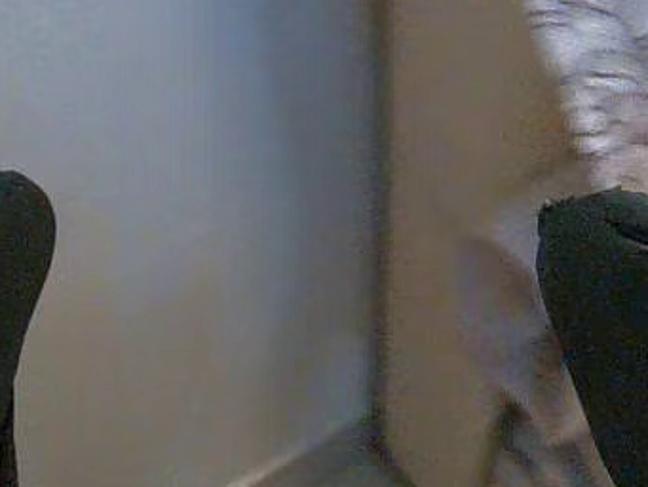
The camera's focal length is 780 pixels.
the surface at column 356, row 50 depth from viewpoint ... 51.2 cm
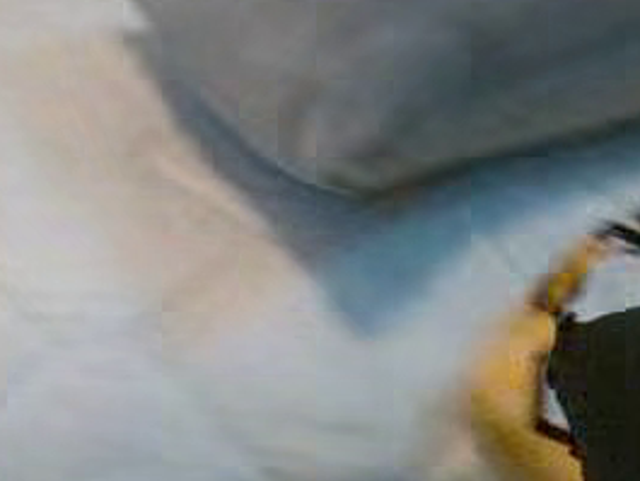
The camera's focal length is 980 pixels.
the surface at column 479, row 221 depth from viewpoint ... 44.2 cm
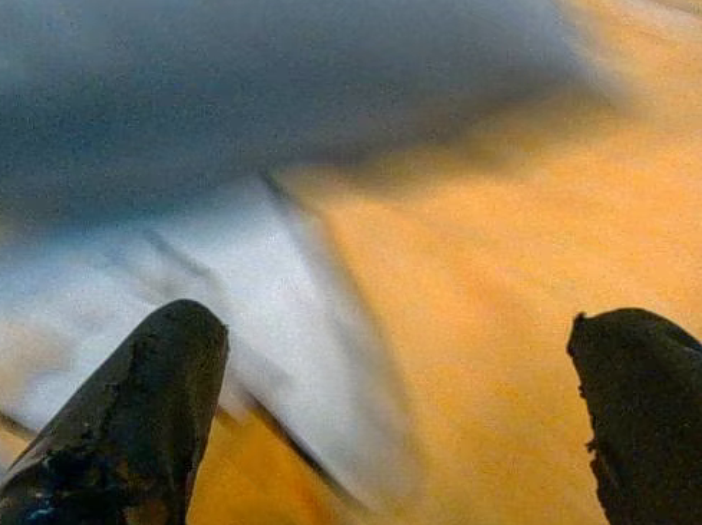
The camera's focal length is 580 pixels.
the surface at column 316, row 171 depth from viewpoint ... 27.9 cm
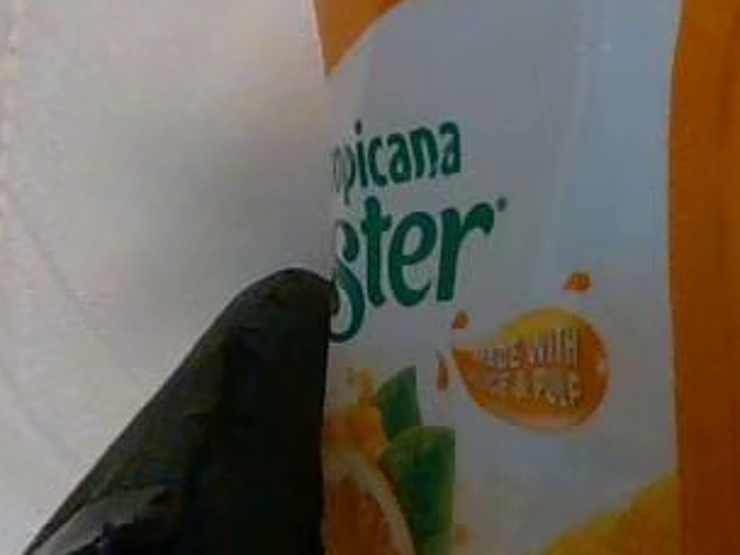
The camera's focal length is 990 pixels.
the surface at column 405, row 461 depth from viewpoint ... 7.3 cm
